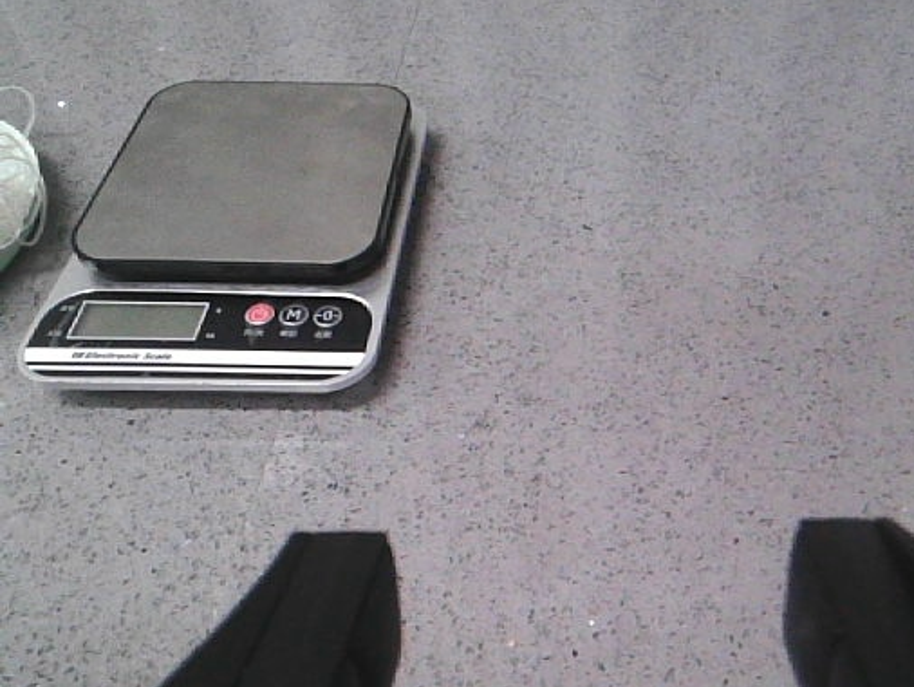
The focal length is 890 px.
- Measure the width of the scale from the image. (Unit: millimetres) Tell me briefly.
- Just about 143 millimeters.
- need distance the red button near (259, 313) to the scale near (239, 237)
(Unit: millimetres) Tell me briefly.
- About 39 millimeters, straight-line.
